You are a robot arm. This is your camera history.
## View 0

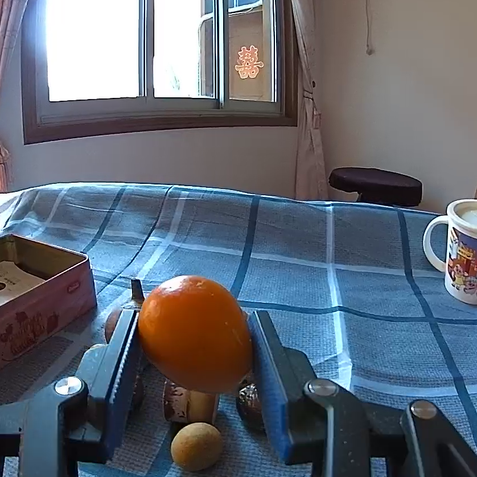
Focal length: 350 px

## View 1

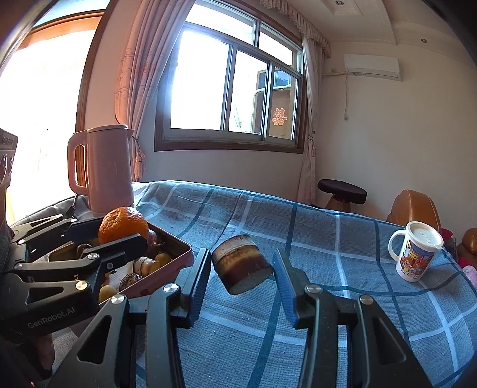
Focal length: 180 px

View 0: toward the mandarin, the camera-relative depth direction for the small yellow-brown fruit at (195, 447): closer
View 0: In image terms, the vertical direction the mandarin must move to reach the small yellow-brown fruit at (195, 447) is down.
